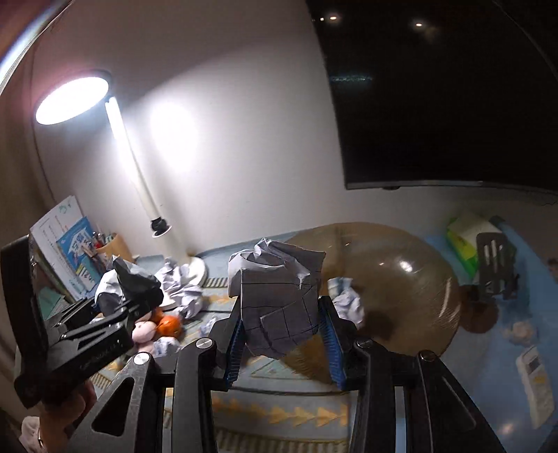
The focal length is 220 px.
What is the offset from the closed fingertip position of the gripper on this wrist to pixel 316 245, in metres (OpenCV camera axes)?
(0.055, -0.032, 0.232)

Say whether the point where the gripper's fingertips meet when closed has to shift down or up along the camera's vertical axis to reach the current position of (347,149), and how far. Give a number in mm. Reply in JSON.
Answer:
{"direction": "up", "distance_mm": 152}

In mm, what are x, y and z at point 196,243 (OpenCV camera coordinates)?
(-215, 0, 505)

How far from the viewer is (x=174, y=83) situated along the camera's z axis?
28.8 centimetres

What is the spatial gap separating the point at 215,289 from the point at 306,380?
0.252m

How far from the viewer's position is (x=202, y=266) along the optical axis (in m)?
0.447

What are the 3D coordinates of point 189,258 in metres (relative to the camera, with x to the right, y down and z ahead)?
(-0.219, 0.035, 0.467)

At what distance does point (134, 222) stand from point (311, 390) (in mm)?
586

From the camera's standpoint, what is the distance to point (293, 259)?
0.117 m

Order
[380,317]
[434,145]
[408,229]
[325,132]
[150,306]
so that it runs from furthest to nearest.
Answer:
1. [408,229]
2. [325,132]
3. [380,317]
4. [434,145]
5. [150,306]

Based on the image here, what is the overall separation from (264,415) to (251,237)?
35.5 cm

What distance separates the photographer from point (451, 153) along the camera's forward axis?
0.667 feet

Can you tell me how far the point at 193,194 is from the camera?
43.0 cm

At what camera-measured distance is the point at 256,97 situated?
306 millimetres

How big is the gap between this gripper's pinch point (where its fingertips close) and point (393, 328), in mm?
194

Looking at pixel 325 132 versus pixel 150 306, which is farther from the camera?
pixel 325 132

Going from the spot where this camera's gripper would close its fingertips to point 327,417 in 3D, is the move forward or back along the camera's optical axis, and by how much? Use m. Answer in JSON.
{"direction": "forward", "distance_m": 0.045}

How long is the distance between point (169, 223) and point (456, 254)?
64.4cm

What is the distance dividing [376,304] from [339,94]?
28.2 cm

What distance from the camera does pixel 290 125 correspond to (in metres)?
0.331

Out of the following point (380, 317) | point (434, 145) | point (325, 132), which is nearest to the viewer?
point (434, 145)

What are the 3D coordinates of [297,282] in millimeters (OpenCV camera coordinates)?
(7, 19, 104)

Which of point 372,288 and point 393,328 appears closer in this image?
point 393,328

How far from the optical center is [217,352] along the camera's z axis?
0.244 ft

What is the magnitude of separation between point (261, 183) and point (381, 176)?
0.227 m

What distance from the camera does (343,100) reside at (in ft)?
0.664

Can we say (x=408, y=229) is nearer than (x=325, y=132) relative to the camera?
No
